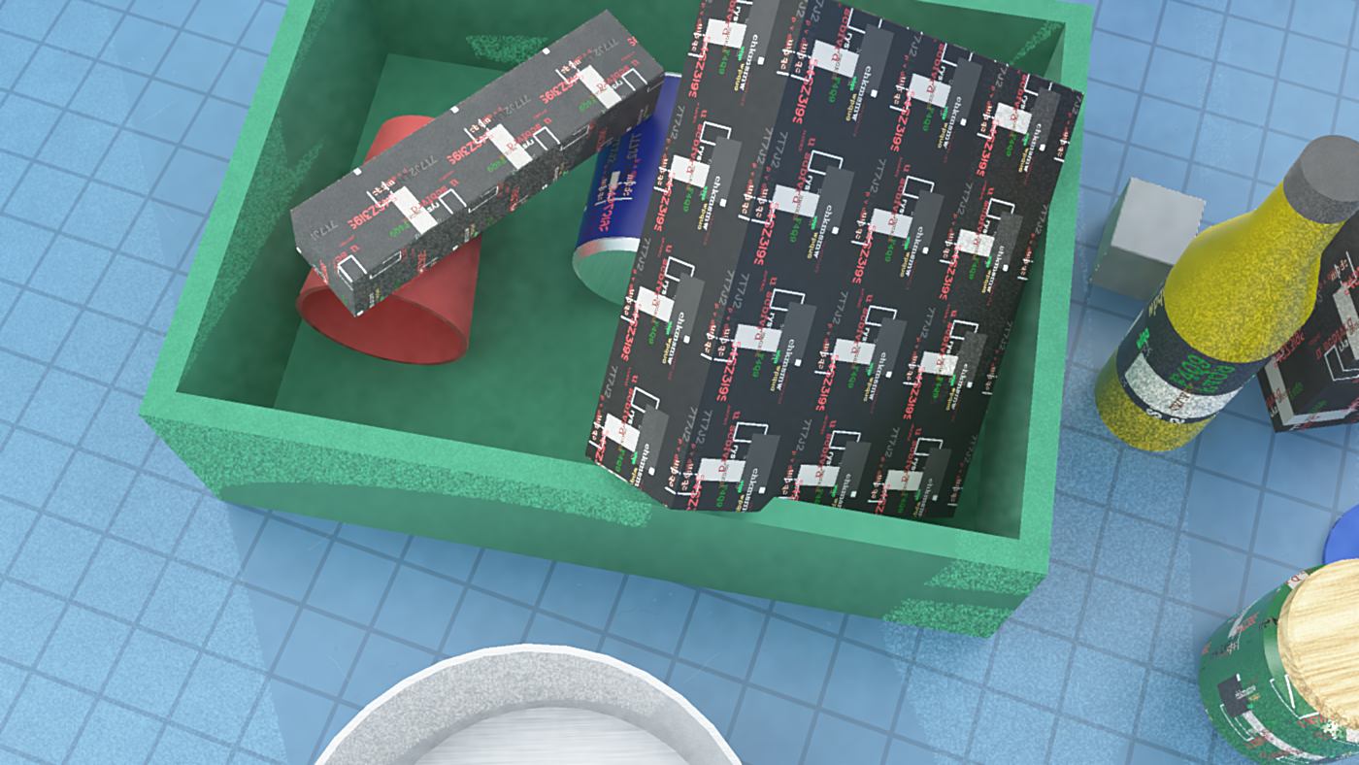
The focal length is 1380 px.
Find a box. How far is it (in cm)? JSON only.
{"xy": [476, 162], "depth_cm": 65.0}
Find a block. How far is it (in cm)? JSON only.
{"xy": [1144, 238], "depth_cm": 73.3}
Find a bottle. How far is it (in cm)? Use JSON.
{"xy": [1228, 304], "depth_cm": 59.7}
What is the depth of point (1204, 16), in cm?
84.4
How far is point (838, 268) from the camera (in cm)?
57.6
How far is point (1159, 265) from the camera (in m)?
0.731
